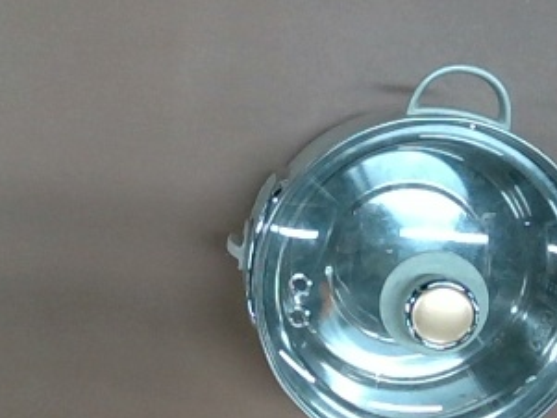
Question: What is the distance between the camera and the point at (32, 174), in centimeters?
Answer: The depth is 61.8 cm.

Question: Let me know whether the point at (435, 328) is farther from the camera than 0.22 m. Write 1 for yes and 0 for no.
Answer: 1

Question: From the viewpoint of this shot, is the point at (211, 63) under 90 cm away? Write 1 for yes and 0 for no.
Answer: 1

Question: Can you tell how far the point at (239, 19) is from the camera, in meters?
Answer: I'd say 0.597 m.

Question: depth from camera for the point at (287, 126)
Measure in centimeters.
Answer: 60.6 cm, roughly.

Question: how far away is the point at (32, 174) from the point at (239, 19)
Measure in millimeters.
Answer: Straight line: 220 mm.

